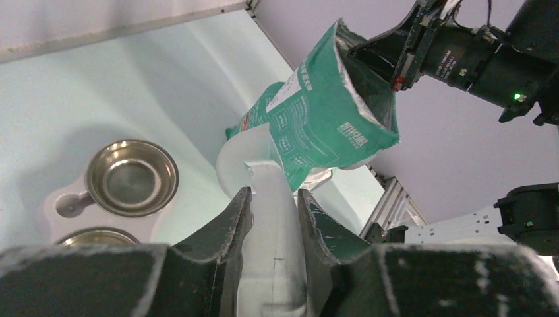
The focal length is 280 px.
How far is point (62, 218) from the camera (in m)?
0.382
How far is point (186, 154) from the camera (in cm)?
57.0
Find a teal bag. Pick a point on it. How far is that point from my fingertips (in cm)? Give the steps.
Where the fingertips would meet: pixel (276, 193), depth ~ 14.9 cm
Teal bag: pixel (329, 111), depth ~ 34.9 cm
Ahead = object depth - fingertip depth = 34.9 - 14.9 = 20.0 cm
Right of the fingertips ~ 6.1 cm
Down from the fingertips ~ -7.6 cm
Distance = sqrt(ahead**2 + right**2 + down**2) = sqrt(20.0**2 + 6.1**2 + (-7.6)**2) = 22.2 cm
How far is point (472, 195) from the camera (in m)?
0.821
